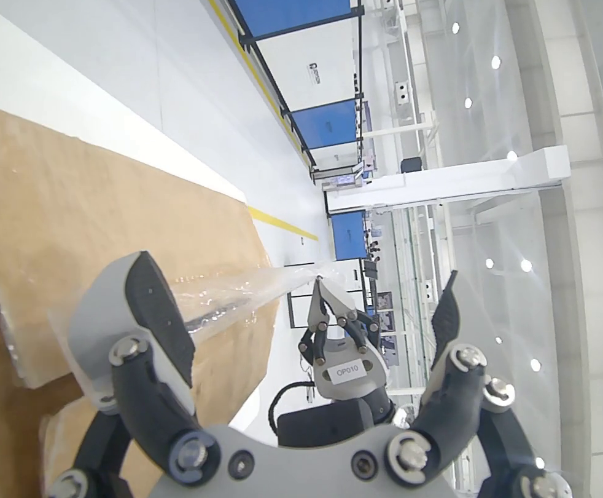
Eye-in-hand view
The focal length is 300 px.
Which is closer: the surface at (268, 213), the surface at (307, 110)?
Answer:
The surface at (268, 213)
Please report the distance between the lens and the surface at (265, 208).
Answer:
2.97 m
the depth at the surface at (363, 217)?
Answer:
6.87 m
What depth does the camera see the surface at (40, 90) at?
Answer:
0.29 m
